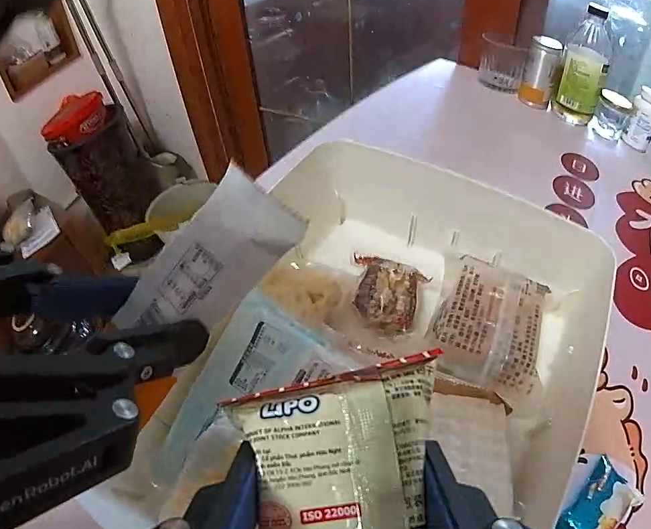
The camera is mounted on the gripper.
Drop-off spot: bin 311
Prompt: Tell me how far into the scene the blue packet located at (596,507) sits, measured from the camera. (in cm) A rough figure will do.
Response: 19 centimetres

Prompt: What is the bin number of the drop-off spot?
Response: The drop-off spot is bin 311.

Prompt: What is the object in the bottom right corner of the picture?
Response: A blue snack packet

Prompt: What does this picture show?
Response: A gripper holds a packaged snack over a white plastic tray of other wrapped items on a pink table.

Prompt: How far from the camera would you say point (165,109) is? (in cm) A rough figure will do.
Response: 121 centimetres

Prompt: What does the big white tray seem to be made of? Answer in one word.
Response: Plastic

Prompt: Estimate the camera's range to point (175,138). (in cm) A rough figure will do.
Response: 130 centimetres

